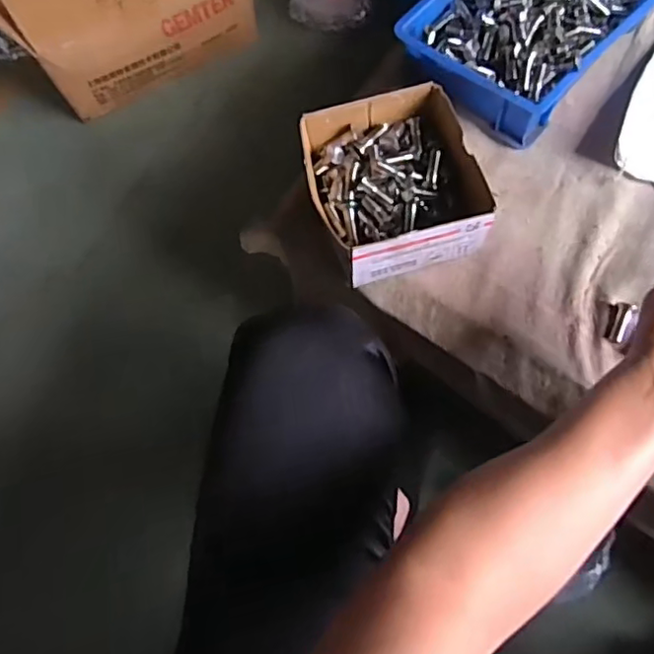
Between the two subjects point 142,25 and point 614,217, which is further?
point 142,25

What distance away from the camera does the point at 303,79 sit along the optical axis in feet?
3.483

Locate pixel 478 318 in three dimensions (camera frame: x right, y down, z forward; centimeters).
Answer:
(13.9, -1.3, 54.6)

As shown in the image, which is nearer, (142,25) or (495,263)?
(495,263)

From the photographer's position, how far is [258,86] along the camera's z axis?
1.048 metres

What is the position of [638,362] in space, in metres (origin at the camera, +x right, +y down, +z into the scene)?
(0.201, 0.020, 0.386)

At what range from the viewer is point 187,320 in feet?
3.241

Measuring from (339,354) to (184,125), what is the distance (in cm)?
75.2

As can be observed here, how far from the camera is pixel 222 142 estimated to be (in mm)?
1057

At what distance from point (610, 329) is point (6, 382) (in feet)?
2.679

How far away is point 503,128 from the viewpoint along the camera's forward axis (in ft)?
1.910

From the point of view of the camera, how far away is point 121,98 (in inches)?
39.21

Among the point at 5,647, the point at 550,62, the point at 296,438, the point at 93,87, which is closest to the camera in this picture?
the point at 296,438

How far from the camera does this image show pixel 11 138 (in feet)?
3.469

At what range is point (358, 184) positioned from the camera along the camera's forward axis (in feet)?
1.756

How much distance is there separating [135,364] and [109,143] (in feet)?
1.280

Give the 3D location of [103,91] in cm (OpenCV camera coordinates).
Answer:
(-37.0, -39.8, 97.2)

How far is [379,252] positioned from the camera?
490 mm

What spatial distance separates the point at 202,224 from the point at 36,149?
322 mm

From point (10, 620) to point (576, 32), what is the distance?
95.6 cm

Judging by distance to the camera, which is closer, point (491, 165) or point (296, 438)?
point (296, 438)

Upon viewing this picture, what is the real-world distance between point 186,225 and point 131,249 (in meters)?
0.098

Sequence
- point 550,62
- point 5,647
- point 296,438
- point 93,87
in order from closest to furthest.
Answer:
1. point 296,438
2. point 550,62
3. point 5,647
4. point 93,87
